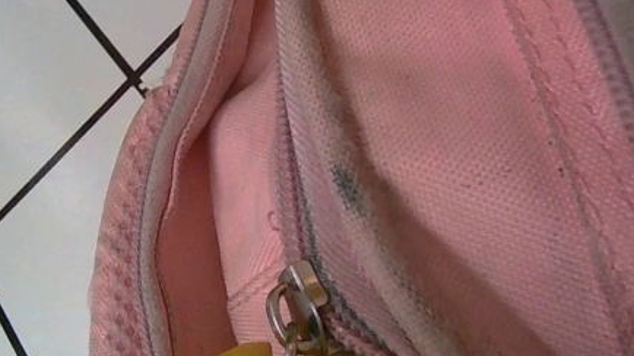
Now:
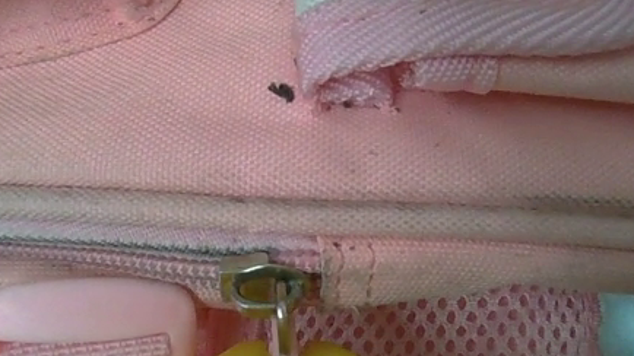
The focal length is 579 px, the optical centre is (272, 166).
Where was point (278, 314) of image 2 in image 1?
moved
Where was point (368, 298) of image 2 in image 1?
moved
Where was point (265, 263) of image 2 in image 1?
moved
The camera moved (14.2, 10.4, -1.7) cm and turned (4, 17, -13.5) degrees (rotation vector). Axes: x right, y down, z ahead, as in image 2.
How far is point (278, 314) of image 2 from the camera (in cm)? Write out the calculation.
Match in image 1: it moved, so can't triangulate
Depth by eye ~ 8.4 cm
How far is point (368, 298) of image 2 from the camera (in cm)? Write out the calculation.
Match in image 1: it moved, so can't triangulate
Depth by eye ~ 8.7 cm
